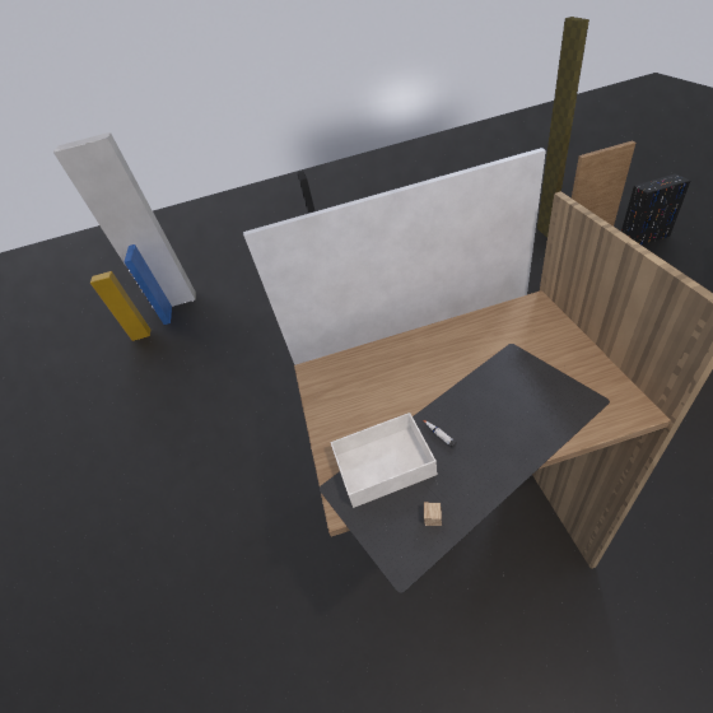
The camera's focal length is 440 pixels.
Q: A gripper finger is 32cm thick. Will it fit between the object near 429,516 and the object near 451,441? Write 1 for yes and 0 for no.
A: 0
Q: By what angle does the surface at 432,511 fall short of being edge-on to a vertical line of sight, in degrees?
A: 89
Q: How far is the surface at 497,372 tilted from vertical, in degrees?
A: 90
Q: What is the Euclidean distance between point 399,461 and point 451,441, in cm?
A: 14
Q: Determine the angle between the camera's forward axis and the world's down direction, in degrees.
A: 46
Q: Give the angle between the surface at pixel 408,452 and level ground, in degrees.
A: 0
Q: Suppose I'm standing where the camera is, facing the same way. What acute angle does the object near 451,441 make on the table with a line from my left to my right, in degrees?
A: 52
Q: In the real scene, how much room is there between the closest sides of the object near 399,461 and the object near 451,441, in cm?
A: 3
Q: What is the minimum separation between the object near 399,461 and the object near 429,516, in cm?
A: 7
